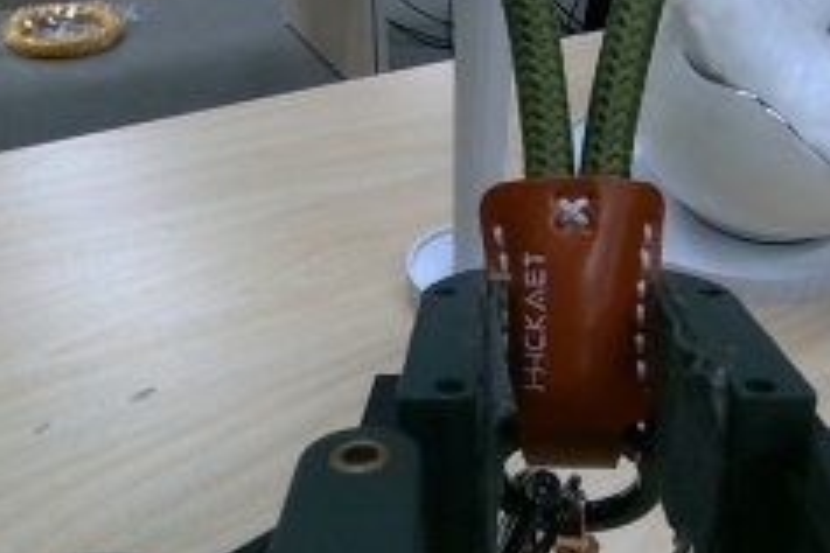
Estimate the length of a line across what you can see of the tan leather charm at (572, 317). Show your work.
Actual size ~ 3.7 cm
Edge pixels: (572, 180), (572, 463)
Size in the image = 463 - 180 = 283 px
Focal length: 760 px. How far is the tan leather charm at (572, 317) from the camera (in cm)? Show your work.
Depth = focal length * actual size / size in the image = 760 * 3.7 / 283 = 9.9 cm
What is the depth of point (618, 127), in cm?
10.2
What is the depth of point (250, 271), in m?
0.328
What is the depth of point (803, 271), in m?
0.330
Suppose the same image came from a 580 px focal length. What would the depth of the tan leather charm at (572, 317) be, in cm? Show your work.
Depth = focal length * actual size / size in the image = 580 * 3.7 / 283 = 7.6 cm
